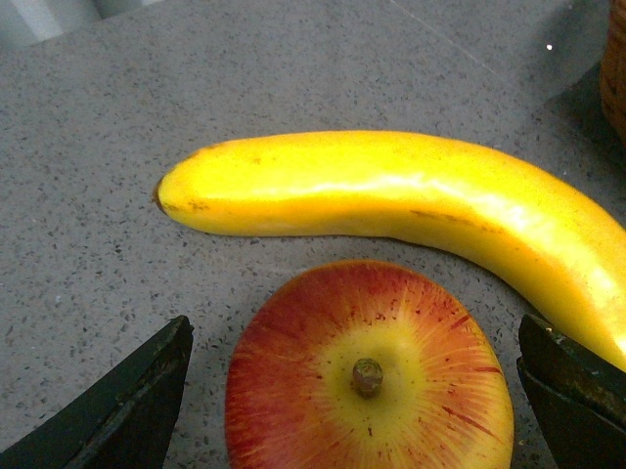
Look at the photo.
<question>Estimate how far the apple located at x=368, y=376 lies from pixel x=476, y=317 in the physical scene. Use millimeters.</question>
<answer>85</answer>
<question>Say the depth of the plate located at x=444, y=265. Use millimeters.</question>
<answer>Not in frame.</answer>
